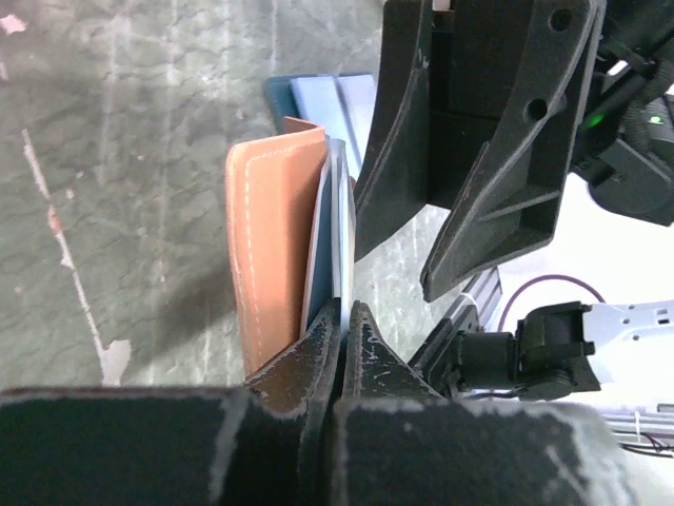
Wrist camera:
(1) Say whether the spot at pixel (488, 319) is located less than 50 inches from the camera that shot this.
[1] No
[2] Yes
Solution: 2
(2) I need the actual distance from the spot at pixel (554, 33) to the spot at pixel (647, 357), not the on-screen one.
[1] 13.3 inches
[2] 7.4 inches
[3] 42.7 inches
[4] 23.8 inches
Solution: 1
(3) Find the depth of the spot at pixel (554, 33).
[1] 6.4 inches
[2] 4.2 inches
Solution: 1
(4) For this image, determine the depth of the spot at pixel (167, 272).
[1] 4.0 inches
[2] 5.8 inches
[3] 8.2 inches
[4] 2.8 inches
Solution: 3
(5) Depth to the spot at pixel (166, 354), please.
[1] 3.6 inches
[2] 5.4 inches
[3] 8.0 inches
Solution: 3
(6) Tell me if the spot at pixel (661, 121) is beyond 6 inches from the camera.
[1] Yes
[2] No
Solution: 1
(7) Who's closer to the camera, the spot at pixel (97, 226) or the spot at pixel (647, 357)?
[1] the spot at pixel (97, 226)
[2] the spot at pixel (647, 357)
Solution: 1
(8) Please compute the straight-line distance between the spot at pixel (661, 121) and the spot at pixel (488, 319).
[1] 155.9 inches
[2] 75.6 inches
[3] 36.6 inches
[4] 17.8 inches
Solution: 4
